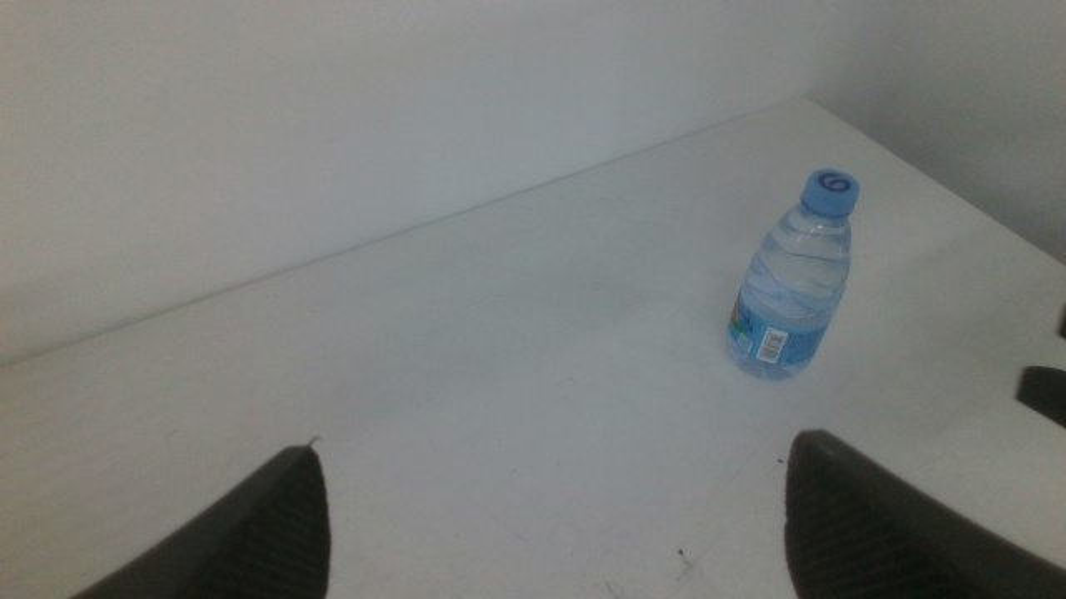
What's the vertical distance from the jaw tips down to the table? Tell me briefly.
The drop is 13 inches.
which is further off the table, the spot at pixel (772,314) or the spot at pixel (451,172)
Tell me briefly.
The spot at pixel (772,314) is higher.
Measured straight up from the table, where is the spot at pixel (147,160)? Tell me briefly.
It's 5 inches up.
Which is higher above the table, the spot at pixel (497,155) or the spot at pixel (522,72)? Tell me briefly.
It's the spot at pixel (522,72).
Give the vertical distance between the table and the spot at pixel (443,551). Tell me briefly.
Its height is 0 inches.
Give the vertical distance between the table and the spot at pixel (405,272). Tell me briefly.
Its height is 0 inches.
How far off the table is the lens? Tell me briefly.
The camera is at 17 inches.
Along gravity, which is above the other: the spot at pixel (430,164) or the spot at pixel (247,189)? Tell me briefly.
The spot at pixel (247,189) is higher.
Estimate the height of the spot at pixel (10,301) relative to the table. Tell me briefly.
It's 2 inches up.
